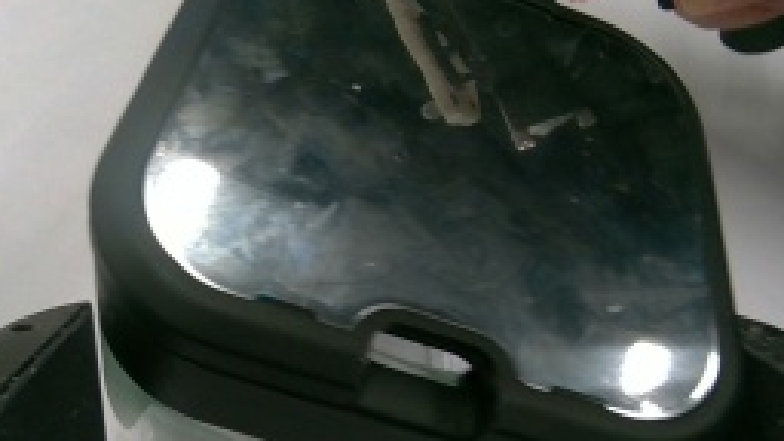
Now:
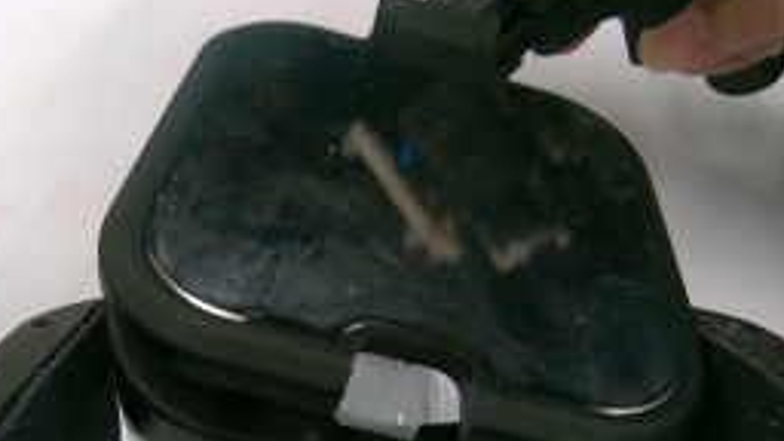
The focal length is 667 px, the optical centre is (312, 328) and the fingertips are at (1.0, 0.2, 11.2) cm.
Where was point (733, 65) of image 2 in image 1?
[756, 17]
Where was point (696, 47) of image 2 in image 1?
out of view
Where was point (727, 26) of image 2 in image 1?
out of view
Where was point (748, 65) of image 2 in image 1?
[772, 18]
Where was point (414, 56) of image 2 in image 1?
out of view
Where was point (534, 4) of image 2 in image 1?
out of view
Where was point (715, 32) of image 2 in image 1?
out of view
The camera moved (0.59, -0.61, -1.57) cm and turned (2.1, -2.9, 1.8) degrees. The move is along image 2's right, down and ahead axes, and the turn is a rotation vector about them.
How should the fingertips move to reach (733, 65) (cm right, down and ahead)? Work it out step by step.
Same point in image 1: (756, 17)
Lens distortion: small
With the camera's turn undone = (756, 17) rotated by (-2.1, 2.9, -1.8) degrees = (788, 21)
Disparity in x = 788 − 733 = 55 px
Pixels from centre = 788 − 312 = 476 px
Depth = (focal length × move right − pixels from centre × move ahead) / disparity = (667 × 0.59 − 476 × (-1.57)) / 55 = (393.53 − (-747.32)) / 55 = 1140.85 / 55 = 20.7 cm
Right of the camera = (x − centre x) × depth / focal length = (733 − 312) × 20.7 / 667 = 13.1 cm
Down from the camera = (y − centre y) × depth / focal length = (65 − 328) × 20.7 / 667 = -8.2 cm
From the fingertips = (right, down, depth) − fingertips = (13.1, -8.2, 20.7) − (1.0, 0.2, 11.2) = (12.1, -8.4, 9.5) cm
Between the fingers? no
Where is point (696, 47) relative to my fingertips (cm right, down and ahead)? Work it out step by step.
Same point in image 1: out of view, so can't triangulate
Depth by eye ≈ 17.2 cm
Right of the camera = (x − centre x) × depth / focal length = (696 − 312) × 17.2 / 667 = 9.9 cm
Down from the camera = (y − centre y) × depth / focal length = (47 − 328) × 17.2 / 667 = -7.2 cm
From the fingertips = (right, down, depth) − fingertips = (9.9, -7.2, 17.2) − (1.0, 0.2, 11.2) = (8.9, -7.4, 6.0) cm
Between the fingers? no
